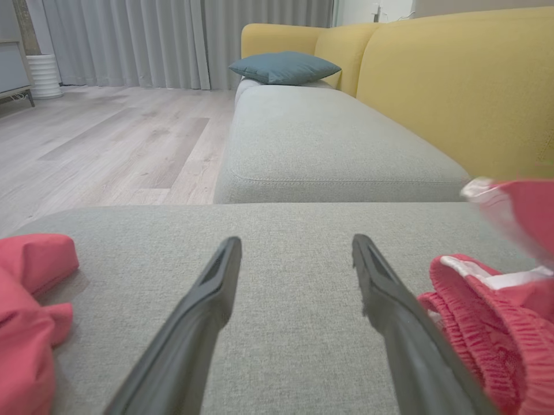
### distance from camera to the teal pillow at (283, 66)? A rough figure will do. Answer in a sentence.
Looking through the camera, the teal pillow at (283, 66) is about 1.52 m away.

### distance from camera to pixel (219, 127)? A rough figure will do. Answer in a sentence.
Looking through the camera, pixel (219, 127) is about 2.06 m away.

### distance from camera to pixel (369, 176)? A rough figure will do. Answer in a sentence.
Looking through the camera, pixel (369, 176) is about 0.55 m away.

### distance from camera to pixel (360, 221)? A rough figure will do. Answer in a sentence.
Looking through the camera, pixel (360, 221) is about 0.34 m away.

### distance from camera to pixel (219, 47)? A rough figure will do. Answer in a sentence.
Looking through the camera, pixel (219, 47) is about 3.26 m away.

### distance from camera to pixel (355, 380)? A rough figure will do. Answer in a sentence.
Looking through the camera, pixel (355, 380) is about 0.17 m away.

